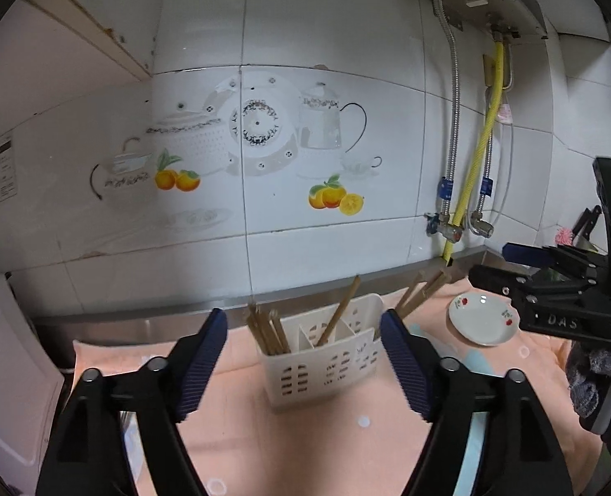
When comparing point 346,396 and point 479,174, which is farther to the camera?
point 479,174

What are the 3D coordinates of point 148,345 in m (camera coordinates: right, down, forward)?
(-0.270, 0.169, 0.356)

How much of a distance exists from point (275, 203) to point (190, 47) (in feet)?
0.874

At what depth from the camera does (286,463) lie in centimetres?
24.6

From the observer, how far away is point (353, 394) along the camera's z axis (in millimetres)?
357

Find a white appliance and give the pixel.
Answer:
(0,372)

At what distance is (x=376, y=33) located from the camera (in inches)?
11.71

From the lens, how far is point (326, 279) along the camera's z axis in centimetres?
46.2

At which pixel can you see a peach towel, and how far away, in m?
(301,454), 0.261 m

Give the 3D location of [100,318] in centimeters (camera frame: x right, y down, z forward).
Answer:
(-35.4, 12.3, 32.1)

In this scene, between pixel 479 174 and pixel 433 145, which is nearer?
pixel 433 145

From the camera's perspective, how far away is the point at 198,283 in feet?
1.245

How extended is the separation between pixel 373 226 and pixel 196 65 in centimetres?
39.1

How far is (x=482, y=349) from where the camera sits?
40.7 centimetres

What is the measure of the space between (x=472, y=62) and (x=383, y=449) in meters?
0.759

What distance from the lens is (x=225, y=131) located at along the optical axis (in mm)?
303

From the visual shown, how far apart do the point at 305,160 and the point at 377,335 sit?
27.1cm

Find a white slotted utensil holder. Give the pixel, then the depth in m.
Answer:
(322, 363), 0.299 m

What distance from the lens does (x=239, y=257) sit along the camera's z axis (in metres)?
0.387

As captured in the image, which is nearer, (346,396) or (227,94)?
(227,94)
